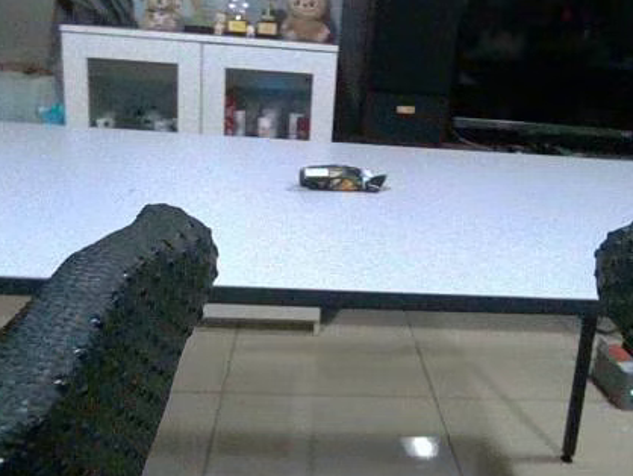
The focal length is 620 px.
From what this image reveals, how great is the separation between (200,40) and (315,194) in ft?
2.669

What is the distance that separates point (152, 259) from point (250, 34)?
168.5 cm

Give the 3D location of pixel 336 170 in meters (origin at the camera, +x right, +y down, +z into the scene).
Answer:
(0.029, -0.095, 0.854)

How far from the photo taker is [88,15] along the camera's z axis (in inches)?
67.21

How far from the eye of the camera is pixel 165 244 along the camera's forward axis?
0.090 m

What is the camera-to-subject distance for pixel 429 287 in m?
0.571

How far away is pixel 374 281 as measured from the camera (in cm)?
57.7

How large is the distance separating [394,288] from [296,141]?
59.6 centimetres

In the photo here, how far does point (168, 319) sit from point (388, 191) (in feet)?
2.590

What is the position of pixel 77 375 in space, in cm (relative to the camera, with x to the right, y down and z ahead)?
(-2.4, 1.4, 6.6)

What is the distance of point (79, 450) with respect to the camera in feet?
0.224

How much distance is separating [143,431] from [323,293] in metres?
0.482

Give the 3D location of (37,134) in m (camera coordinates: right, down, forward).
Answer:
(-0.467, -0.176, 1.055)

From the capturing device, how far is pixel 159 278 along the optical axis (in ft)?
0.280

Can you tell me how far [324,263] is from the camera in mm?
610

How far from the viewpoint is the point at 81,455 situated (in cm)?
6.9

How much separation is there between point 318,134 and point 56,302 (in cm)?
150.0

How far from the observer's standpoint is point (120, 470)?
0.078 meters
